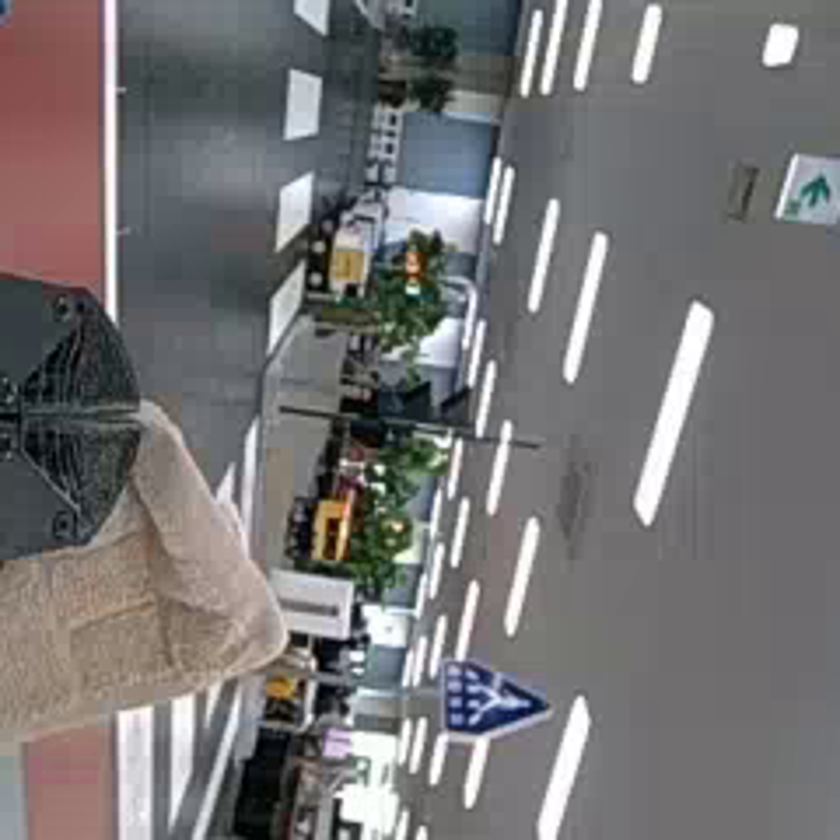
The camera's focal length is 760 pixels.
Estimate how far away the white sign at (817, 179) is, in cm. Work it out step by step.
Actual span ≈ 22.7 cm
Endpoints: (811, 222), (821, 156)
Span in pixels = √((821 − 811)² + (222 − 156)²) = 67 px
Distance from the camera = focal length × actual span ÷ span in pixels = 760 × 22.7 ÷ 67 = 257.5 cm
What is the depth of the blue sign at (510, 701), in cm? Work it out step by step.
Actual span ≈ 46.9 cm
Endpoints: (442, 701), (547, 701)
Span in pixels = 547 − 442 = 105 px
Distance from the camera = focal length × actual span ÷ span in pixels = 760 × 46.9 ÷ 105 = 339.5 cm
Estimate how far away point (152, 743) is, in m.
4.52
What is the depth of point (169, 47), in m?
3.21
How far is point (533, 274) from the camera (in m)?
8.96
